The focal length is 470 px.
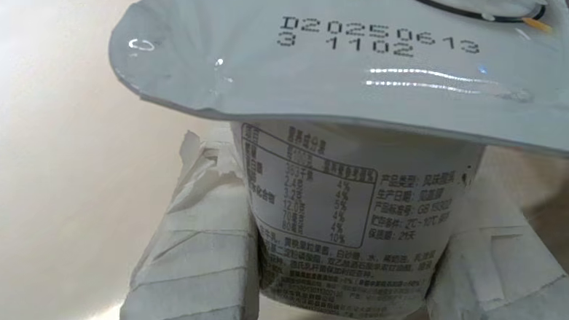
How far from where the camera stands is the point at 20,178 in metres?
0.36

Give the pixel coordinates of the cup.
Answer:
(363,210)

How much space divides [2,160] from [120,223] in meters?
0.12

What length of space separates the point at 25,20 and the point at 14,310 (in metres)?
0.26

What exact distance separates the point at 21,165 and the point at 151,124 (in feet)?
0.33

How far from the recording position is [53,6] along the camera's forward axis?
435 millimetres

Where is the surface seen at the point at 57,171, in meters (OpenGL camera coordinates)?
(-0.169, -0.008, -0.357)

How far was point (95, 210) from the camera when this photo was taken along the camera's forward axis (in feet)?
1.11

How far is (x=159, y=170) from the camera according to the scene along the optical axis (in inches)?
13.76

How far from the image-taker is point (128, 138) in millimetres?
364

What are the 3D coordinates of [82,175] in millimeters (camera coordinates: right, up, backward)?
(-149, -11, -354)

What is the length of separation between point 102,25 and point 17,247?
0.20 m

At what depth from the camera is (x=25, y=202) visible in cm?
34.8

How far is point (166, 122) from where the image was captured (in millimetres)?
366

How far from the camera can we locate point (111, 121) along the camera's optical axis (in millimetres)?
372
